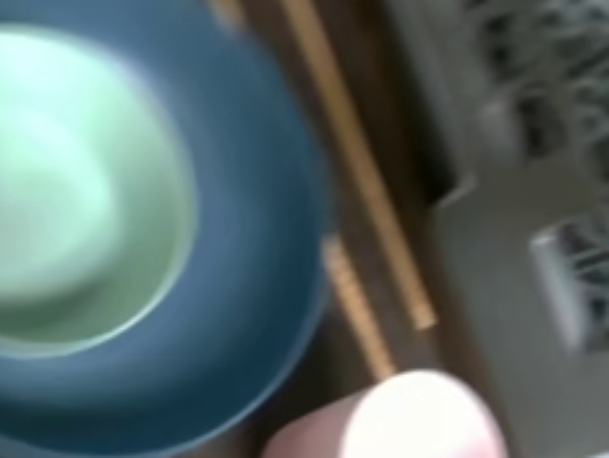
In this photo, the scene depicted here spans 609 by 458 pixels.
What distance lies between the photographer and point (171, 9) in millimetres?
359

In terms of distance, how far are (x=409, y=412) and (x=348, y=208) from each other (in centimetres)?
13.0

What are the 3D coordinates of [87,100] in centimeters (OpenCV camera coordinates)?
(-8.5, -4.9, 33.2)

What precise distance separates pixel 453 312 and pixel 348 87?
0.130m

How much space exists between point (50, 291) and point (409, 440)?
0.511ft

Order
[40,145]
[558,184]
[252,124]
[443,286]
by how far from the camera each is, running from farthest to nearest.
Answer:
[443,286], [558,184], [252,124], [40,145]

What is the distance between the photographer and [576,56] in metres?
0.549

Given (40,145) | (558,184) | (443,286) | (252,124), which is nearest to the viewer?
(40,145)

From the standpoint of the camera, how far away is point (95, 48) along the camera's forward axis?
366 mm

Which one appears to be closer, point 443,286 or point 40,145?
point 40,145

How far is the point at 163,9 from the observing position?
0.359m

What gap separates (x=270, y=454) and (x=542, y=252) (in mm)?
165

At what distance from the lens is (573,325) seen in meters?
0.408

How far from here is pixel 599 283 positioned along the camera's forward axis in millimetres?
399

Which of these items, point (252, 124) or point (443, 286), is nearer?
point (252, 124)

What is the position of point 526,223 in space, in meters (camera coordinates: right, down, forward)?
(0.108, -0.002, 0.417)

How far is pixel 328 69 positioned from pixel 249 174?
0.102 metres

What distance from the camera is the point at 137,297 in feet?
1.050

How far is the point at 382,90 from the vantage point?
0.463m

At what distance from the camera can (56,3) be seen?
0.348m

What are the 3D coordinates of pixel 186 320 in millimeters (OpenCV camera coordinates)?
(-50, 39, 357)

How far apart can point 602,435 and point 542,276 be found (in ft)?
0.265
